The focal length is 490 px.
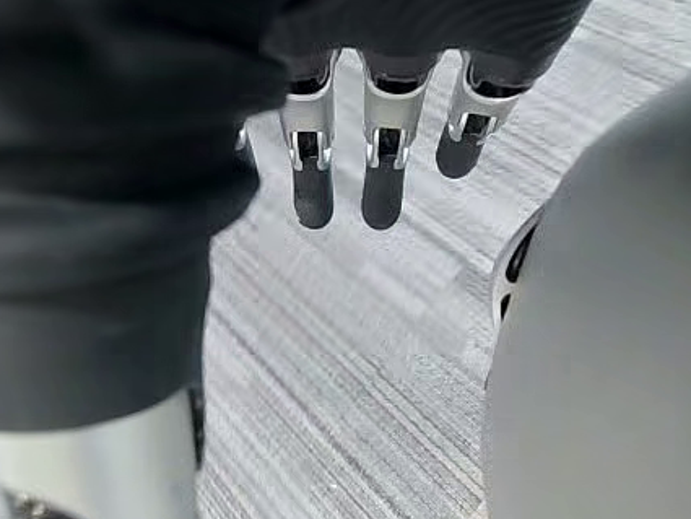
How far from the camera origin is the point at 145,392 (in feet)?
0.230

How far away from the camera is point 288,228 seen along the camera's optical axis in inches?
26.01

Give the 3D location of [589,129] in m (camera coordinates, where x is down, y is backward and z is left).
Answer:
(-0.143, -0.532, -0.268)

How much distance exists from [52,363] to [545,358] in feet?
0.478

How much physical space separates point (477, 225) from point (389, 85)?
18.34 inches

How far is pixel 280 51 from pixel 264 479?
0.605 meters

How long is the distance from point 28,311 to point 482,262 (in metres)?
0.524

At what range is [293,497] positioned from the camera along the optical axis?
0.575m

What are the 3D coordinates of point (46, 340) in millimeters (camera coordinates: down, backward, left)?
(10, -62, 38)

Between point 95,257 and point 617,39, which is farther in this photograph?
point 617,39

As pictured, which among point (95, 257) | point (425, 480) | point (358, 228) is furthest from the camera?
point (358, 228)

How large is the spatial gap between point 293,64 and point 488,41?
3.5 cm

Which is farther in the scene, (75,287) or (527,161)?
(527,161)

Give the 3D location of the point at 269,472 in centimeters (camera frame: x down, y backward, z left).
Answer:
(25.3, -59.3, 9.1)

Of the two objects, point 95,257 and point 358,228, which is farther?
point 358,228

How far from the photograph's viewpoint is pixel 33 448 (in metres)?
0.061

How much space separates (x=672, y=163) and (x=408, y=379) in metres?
0.443

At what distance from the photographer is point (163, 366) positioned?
2.65 inches

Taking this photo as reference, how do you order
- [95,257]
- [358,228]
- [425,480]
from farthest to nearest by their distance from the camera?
[358,228]
[425,480]
[95,257]

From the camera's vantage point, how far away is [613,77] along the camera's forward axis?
53.5 centimetres

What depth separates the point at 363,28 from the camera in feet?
0.246

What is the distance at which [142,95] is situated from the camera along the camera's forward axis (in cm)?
4.6

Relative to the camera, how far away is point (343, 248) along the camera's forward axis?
0.621 meters
